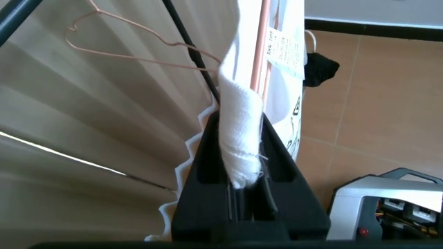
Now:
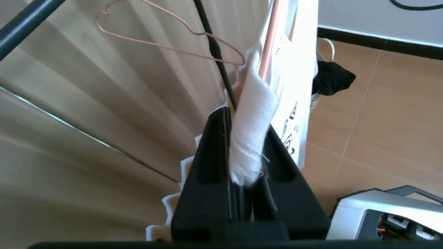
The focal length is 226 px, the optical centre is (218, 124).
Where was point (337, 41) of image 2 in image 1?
[317, 31]
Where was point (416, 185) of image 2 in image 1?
[408, 166]
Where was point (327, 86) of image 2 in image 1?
[312, 78]
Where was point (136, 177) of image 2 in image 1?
[130, 191]
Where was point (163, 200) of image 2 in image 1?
[159, 208]
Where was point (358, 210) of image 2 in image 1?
[356, 198]
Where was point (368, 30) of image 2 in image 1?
[346, 16]
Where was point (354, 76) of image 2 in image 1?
[338, 64]
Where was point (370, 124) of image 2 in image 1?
[358, 110]
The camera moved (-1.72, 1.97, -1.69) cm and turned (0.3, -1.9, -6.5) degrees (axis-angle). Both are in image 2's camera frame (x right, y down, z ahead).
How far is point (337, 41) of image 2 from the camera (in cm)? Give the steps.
Match in image 1: (317, 31)
Lens distortion: small
Without the rotation = (317, 31) rotated by (-0.3, 1.9, 6.5) degrees = (336, 43)
Parallax in y = 43 - 41 = 2 px, too small to triangulate
Depth: about 157.0 cm
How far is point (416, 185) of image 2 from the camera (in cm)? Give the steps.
Match in image 1: (408, 166)
Lens distortion: small
Without the rotation = (408, 166) rotated by (-0.3, 1.9, 6.5) degrees = (415, 191)
Parallax in y = 191 - 185 = 6 px, too small to triangulate
Depth: about 105.7 cm
